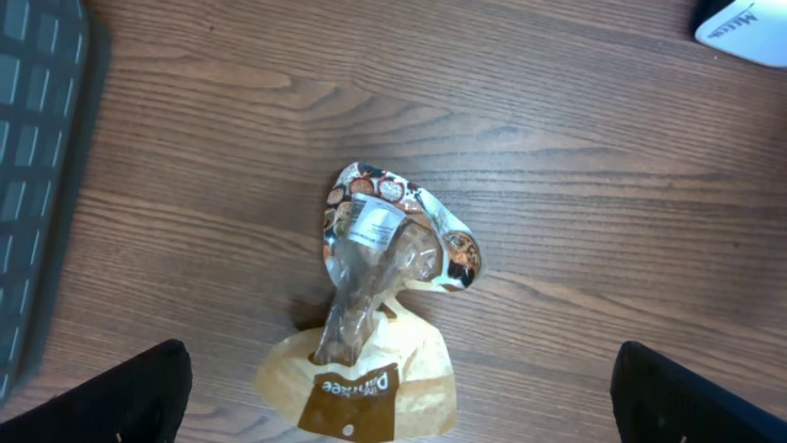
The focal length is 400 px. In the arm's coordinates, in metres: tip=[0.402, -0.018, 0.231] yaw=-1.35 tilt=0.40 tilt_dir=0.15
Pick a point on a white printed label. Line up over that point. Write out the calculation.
White printed label: pixel (375, 220)
Going straight down, the gripper lands at: (385, 255)
Offset right in the picture ≈ -0.008 m
Offset up in the picture ≈ 0.024 m
Picture right, in the arm's axes = (cos(yaw), sin(yaw)) = (cos(-1.35), sin(-1.35)) = (0.219, -0.976)
Picture up, in the arm's axes = (-sin(yaw), cos(yaw)) = (0.976, 0.219)
Move = offset right × picture right + offset up × picture up = -0.008 × (0.219, -0.976) + 0.024 × (0.976, 0.219) = (0.022, 0.013) m
Goal = tip + move = (0.402, -0.018) + (0.022, 0.013) = (0.424, -0.005) m
Length of the move = √(0.022² + 0.013²) = 0.026 m
Lined up before the move (within 0.02 m)? 0.026 ≥ 0.02, so no
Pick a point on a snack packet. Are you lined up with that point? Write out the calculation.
Snack packet: pixel (357, 377)
Going straight down, the gripper lands at: (385, 255)
Offset right in the picture ≈ -0.020 m
Offset up in the picture ≈ -0.090 m
Picture right, in the arm's axes = (cos(yaw), sin(yaw)) = (cos(-1.35), sin(-1.35)) = (0.219, -0.976)
Picture up, in the arm's axes = (-sin(yaw), cos(yaw)) = (0.976, 0.219)
Move = offset right × picture right + offset up × picture up = -0.020 × (0.219, -0.976) + (-0.090) × (0.976, 0.219) = (-0.092, 0.000) m
Goal = tip + move = (0.402, -0.018) + (-0.092, 0.000) = (0.310, -0.018) m
Length of the move = √((-0.092)² + 0.000²) = 0.092 m
Lined up (within 0.02 m)? 0.092 ≥ 0.02, so no
